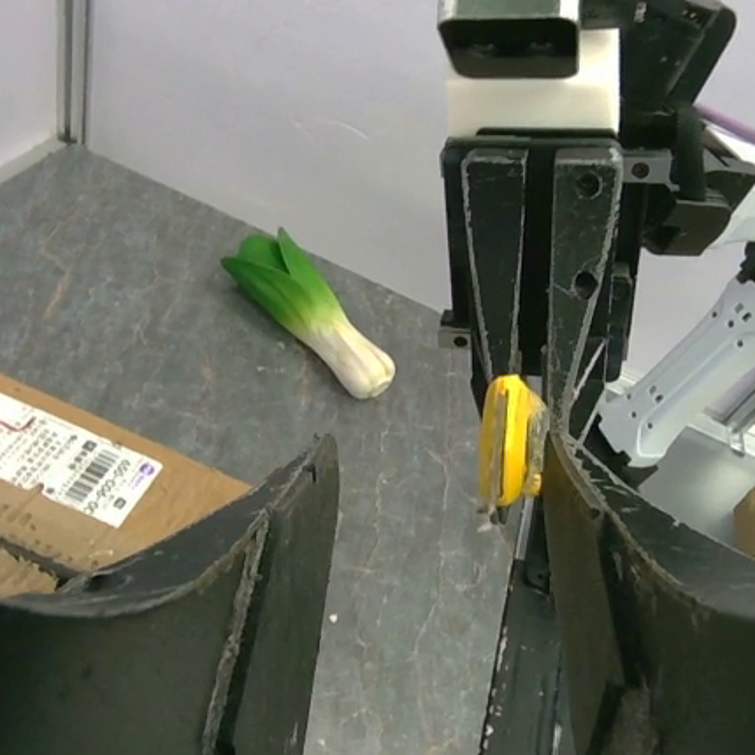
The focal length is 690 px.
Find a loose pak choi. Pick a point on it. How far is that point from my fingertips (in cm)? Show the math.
Where the fingertips would meet: pixel (437, 444), depth ≈ 14.9 cm
Loose pak choi: pixel (306, 304), depth ≈ 76.8 cm
Forward = object depth - fingertip depth = 76.8 - 14.9 = 61.9 cm
Right of the fingertips ≈ -15.6 cm
Down from the fingertips ≈ -7.5 cm
Distance = √(forward² + right² + down²) = √(61.9² + (-15.6)² + (-7.5)²) = 64.3 cm
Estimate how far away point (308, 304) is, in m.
0.768
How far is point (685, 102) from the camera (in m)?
0.311
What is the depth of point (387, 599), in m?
0.621
